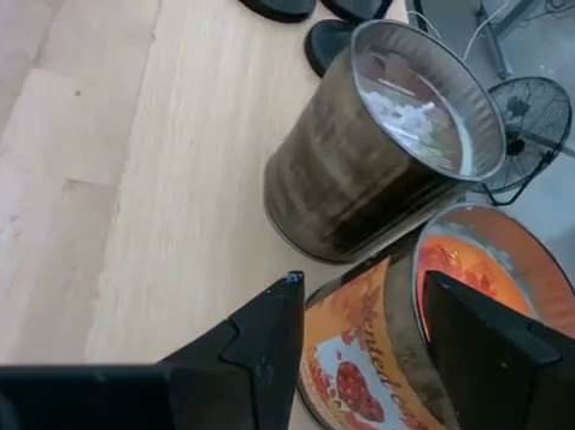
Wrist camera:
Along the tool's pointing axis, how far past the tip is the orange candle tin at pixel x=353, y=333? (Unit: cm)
1.0
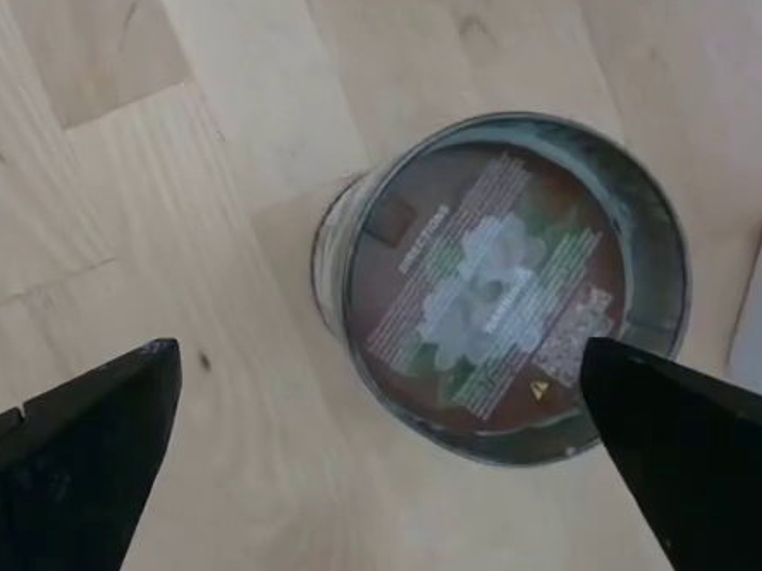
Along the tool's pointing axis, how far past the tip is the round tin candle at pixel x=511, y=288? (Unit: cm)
2.5
